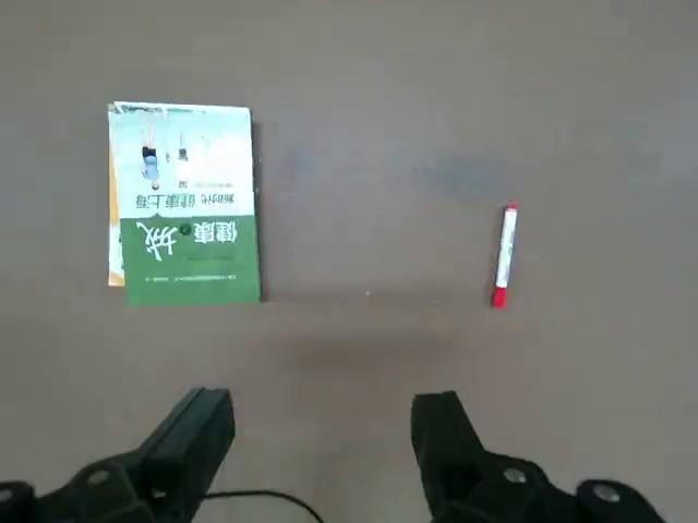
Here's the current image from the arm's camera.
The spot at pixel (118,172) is 2.8 cm above the table.
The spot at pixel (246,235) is 2.6 cm above the table.
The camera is 57.9 cm above the table.
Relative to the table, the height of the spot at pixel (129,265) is 2.6 cm.
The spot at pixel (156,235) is 2.6 cm above the table.
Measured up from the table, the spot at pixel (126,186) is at 2.8 cm.
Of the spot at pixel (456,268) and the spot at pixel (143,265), the spot at pixel (143,265) is higher.
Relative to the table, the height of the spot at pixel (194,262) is 2.6 cm.
